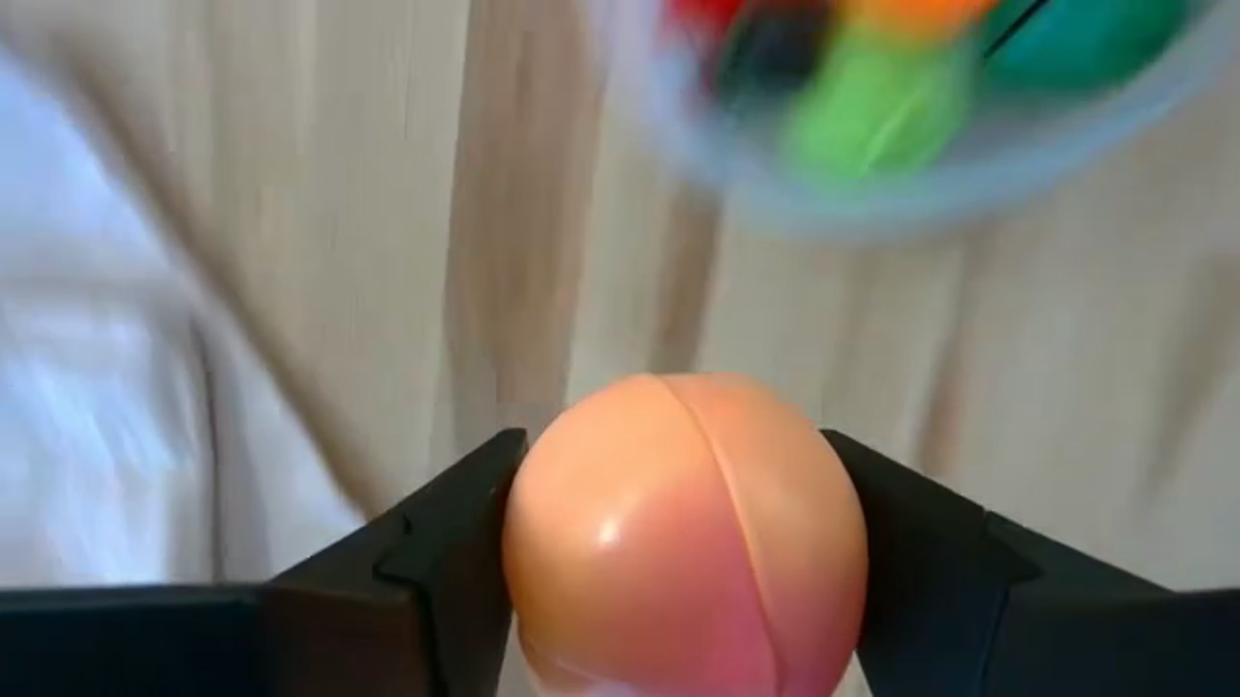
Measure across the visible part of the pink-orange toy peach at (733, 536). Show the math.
Real size ~ 4.6 cm
Opposite edges: (504, 536), (865, 536)
Size in pixels = 865 - 504 = 361 px
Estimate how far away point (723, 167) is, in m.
0.202
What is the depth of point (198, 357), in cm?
18.6
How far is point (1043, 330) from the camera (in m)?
0.228
